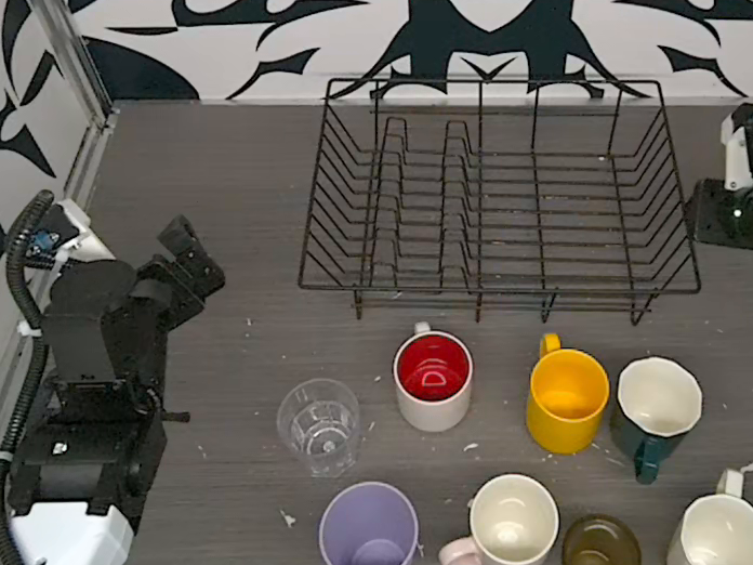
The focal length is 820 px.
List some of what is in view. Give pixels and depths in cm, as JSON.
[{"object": "dark green mug white inside", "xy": [656, 396], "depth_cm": 85.9}, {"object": "clear glass tumbler", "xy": [318, 423], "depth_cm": 91.0}, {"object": "lavender plastic cup", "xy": [369, 529], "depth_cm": 72.9}, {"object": "cream mug pink handle", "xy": [513, 520], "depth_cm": 83.8}, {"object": "yellow mug", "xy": [568, 393], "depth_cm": 91.4}, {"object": "olive green glass", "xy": [600, 556], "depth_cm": 82.3}]
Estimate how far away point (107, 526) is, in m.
0.505
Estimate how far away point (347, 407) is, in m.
0.876
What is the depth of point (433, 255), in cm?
100.4
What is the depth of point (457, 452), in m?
0.897
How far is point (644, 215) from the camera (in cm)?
106.7
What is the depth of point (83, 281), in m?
0.564
